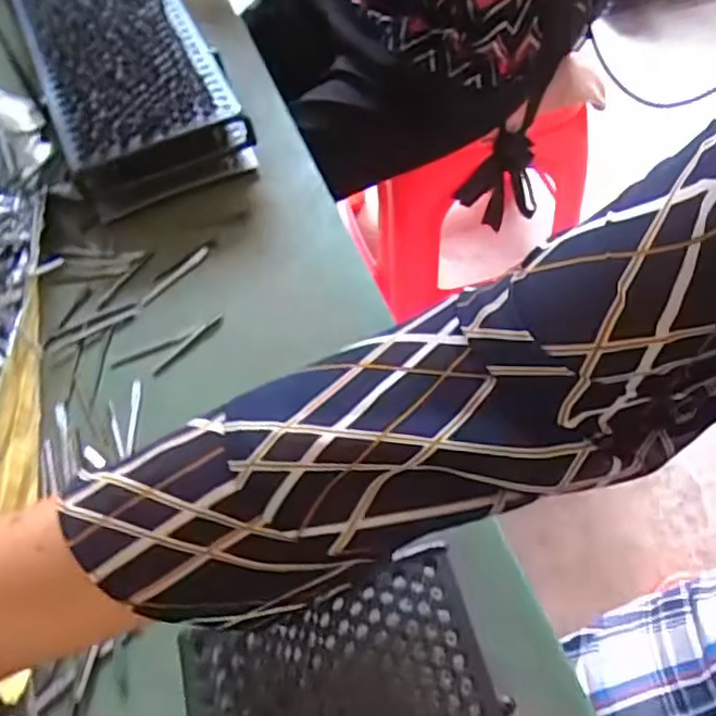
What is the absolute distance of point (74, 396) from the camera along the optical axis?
52.3cm

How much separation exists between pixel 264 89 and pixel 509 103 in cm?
29.8

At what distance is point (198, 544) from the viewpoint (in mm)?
266

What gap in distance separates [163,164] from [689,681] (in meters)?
0.551

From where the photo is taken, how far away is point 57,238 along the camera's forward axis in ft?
1.974

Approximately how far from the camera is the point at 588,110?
867 mm

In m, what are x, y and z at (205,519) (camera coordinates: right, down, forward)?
(-0.056, 0.060, 0.265)

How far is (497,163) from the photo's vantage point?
87.0 cm

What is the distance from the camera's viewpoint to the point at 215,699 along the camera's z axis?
351 millimetres

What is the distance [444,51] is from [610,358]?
576 millimetres

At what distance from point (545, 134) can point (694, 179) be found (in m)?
0.733

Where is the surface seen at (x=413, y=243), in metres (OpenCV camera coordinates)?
(0.085, -0.173, 0.993)

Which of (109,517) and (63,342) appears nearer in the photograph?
(109,517)

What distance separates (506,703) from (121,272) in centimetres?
44.2

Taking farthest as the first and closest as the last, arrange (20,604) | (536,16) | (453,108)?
1. (453,108)
2. (536,16)
3. (20,604)

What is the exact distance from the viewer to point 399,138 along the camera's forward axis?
30.36 inches

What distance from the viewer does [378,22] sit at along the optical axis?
0.746 meters

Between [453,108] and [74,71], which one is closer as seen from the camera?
[74,71]

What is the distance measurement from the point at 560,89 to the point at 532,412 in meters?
0.736

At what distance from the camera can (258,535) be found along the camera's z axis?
10.53 inches

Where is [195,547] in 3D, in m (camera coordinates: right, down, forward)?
(-0.060, 0.071, 0.266)

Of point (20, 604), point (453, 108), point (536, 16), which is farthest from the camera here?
point (453, 108)

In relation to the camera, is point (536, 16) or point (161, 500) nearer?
point (161, 500)
